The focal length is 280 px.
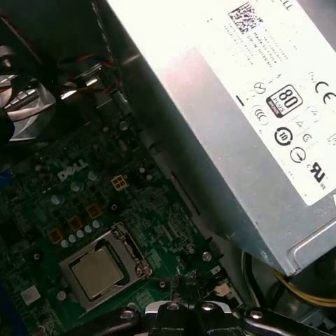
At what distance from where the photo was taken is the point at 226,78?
0.102m

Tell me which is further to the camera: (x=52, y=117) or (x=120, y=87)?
(x=120, y=87)

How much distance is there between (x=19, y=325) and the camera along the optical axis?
216 millimetres

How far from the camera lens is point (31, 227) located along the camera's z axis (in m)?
0.232

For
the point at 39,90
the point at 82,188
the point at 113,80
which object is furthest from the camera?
the point at 82,188

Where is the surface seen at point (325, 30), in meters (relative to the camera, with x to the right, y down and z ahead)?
(0.060, -0.052, 0.105)

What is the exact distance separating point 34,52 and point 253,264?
22.9 cm

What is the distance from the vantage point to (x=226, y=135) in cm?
10.0

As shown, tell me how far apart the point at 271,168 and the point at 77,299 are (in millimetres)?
198

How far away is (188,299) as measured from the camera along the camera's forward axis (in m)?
0.122

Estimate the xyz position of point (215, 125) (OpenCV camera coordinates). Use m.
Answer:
(0.017, -0.015, 0.101)

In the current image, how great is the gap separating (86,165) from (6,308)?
0.130 m

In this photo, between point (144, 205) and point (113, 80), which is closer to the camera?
point (113, 80)

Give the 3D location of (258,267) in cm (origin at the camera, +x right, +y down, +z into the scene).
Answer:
(8.0, 8.8, 24.3)

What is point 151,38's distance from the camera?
0.104 m

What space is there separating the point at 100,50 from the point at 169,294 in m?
0.192

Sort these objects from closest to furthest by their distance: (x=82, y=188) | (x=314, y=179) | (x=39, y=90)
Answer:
(x=314, y=179), (x=39, y=90), (x=82, y=188)

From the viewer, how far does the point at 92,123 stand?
245mm

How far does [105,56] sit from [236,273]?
7.88 inches

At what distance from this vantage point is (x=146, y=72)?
11.3cm

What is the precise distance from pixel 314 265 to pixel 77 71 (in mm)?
255

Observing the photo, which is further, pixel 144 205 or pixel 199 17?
pixel 144 205

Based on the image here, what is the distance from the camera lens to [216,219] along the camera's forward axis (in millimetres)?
172
